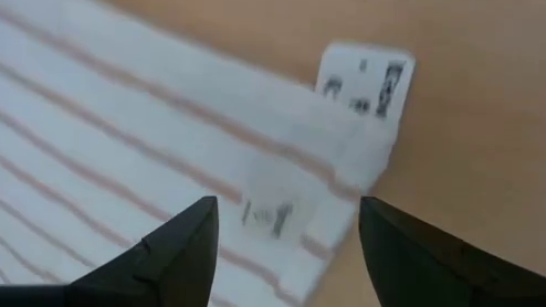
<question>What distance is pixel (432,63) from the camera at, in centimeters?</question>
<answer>approximately 13 cm</answer>
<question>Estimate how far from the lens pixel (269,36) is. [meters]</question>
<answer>approximately 0.15 m</answer>
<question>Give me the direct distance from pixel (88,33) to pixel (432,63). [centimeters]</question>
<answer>approximately 16 cm</answer>
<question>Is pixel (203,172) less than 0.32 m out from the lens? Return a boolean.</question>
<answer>true</answer>
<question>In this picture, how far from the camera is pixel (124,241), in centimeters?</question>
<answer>approximately 21 cm</answer>
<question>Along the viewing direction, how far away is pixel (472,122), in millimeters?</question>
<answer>approximately 134 mm</answer>
